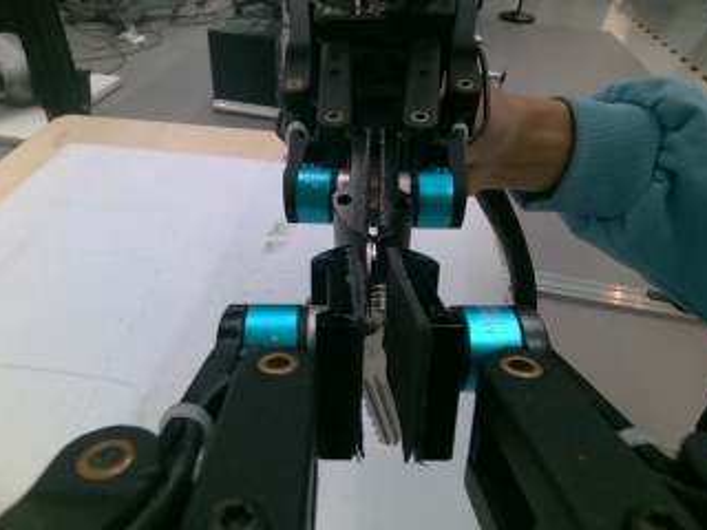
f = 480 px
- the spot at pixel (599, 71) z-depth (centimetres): 280.8
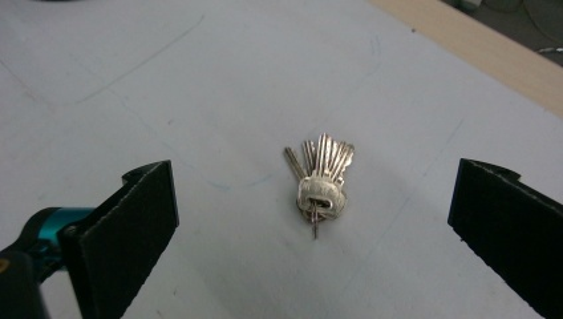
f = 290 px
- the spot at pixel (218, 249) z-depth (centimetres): 15.7
